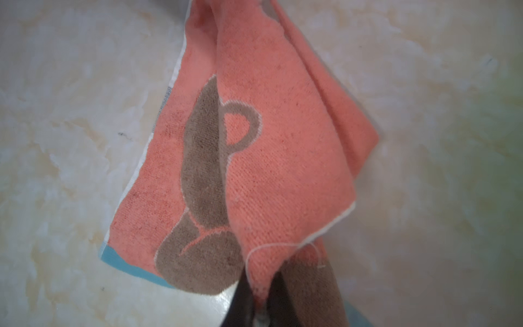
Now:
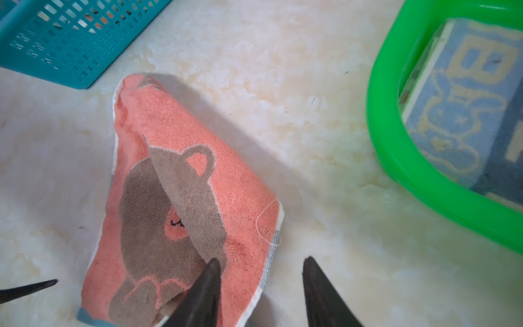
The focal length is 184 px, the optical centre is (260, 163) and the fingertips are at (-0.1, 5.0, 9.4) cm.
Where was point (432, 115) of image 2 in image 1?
out of view
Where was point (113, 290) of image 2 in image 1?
[162, 234]
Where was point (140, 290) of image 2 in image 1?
[210, 244]
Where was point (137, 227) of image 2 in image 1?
[213, 155]
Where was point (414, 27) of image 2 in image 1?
out of view
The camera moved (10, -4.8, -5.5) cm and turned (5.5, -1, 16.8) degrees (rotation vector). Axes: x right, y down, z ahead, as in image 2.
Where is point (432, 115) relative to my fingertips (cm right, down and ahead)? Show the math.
Match in image 1: out of view, so can't triangulate
Estimated depth ~ 15.9 cm
Right of the camera ~ 15.0 cm
Down from the camera ~ -3.9 cm
From the fingertips = (right, down, depth) - fingertips = (15.0, -3.9, 15.9) - (-0.1, 5.0, 9.4) = (15.1, -8.9, 6.5) cm
Would closing now pinch that exact spot? no
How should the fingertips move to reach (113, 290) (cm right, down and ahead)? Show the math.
Match in image 1: (162, 234)
Lens distortion: small
With the camera's turn undone = (162, 234) rotated by (-5.5, 1, -16.8) degrees = (190, 281)
Disparity in x = 190 - 113 = 77 px
Pixels from centre = 190 - 260 = -70 px
Depth = (focal length * move right - pixels from centre * move ahead) / disparity = (184 * 10 - (-70) * (-5.5)) / 77 = (1840 - 385) / 77 = 1455 / 77 = 18.9 cm
Right of the camera ~ -15.1 cm
Down from the camera ~ 12.2 cm
From the fingertips = (right, down, depth) - fingertips = (-15.1, 12.2, 18.9) - (-0.1, 5.0, 9.4) = (-15.0, 7.2, 9.5) cm
Would closing now pinch that exact spot? no
